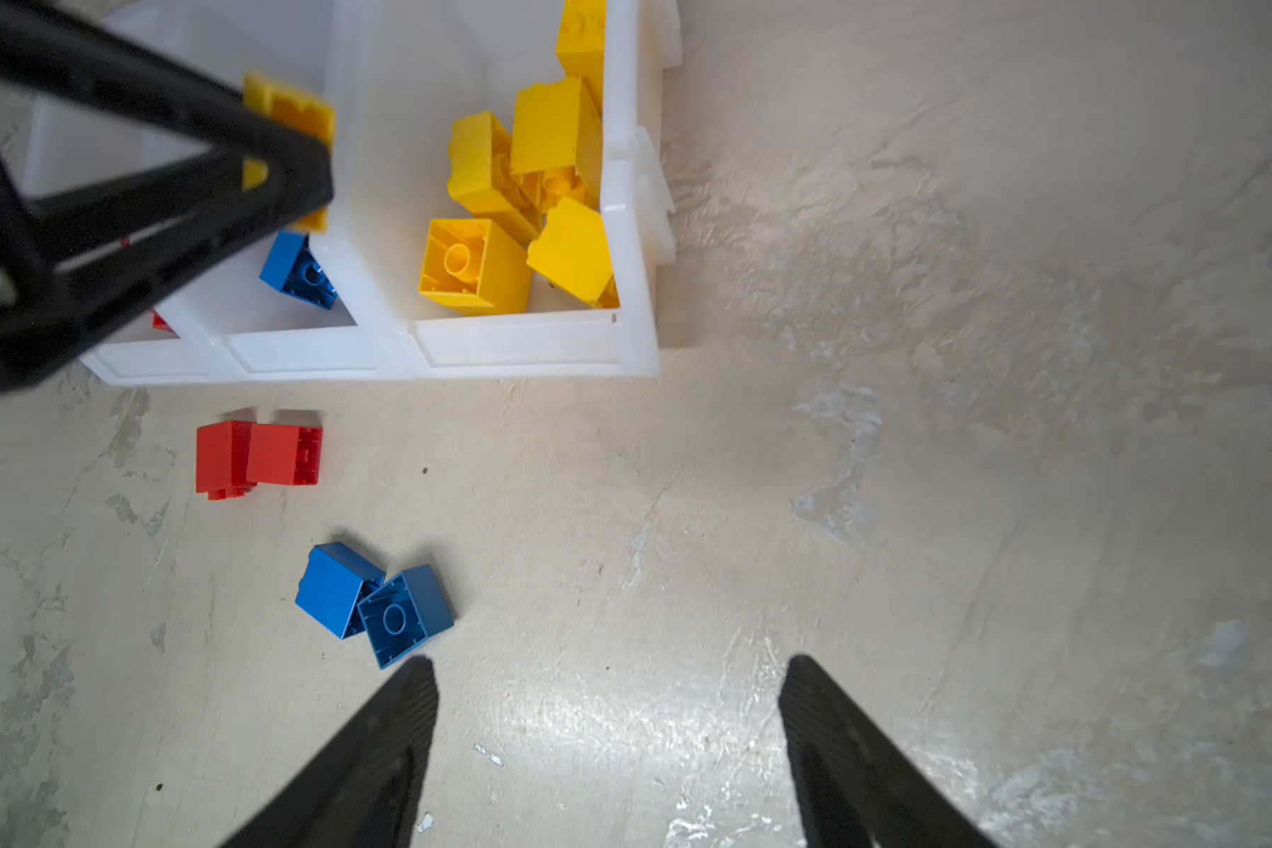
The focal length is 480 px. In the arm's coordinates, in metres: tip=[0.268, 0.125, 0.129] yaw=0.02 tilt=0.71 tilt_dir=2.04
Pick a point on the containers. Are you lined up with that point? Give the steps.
Containers: at (307, 359)
Going straight down, the gripper lands at: (701, 587)
Error right in the picture ≈ -0.185 m
Error up in the picture ≈ 0.101 m
Picture right, in the arm's axes = (cos(yaw), sin(yaw)) = (cos(0.02), sin(0.02)) = (1.000, 0.020)
Picture up, in the arm's axes = (-sin(yaw), cos(yaw)) = (-0.020, 1.000)
Move = error right * picture right + error up * picture up = -0.185 * (1.000, 0.020) + 0.101 * (-0.020, 1.000) = (-0.187, 0.097) m
Target = tip + move = (0.268, 0.125) + (-0.187, 0.097) = (0.081, 0.222) m
Distance to move = sqrt((-0.187)^2 + 0.097^2) = 0.211 m
Lined up (within 0.02 m)? 0.211 >= 0.02, so no
